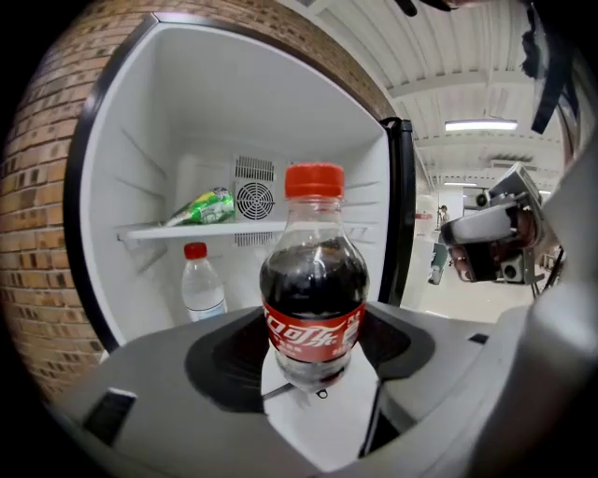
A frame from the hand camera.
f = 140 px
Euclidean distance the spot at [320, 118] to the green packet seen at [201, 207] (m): 0.233
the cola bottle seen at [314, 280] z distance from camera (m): 0.070
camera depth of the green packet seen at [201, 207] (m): 0.140
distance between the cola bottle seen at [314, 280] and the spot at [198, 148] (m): 0.309
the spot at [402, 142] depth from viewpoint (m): 0.216
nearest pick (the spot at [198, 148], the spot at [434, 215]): spot at [198, 148]
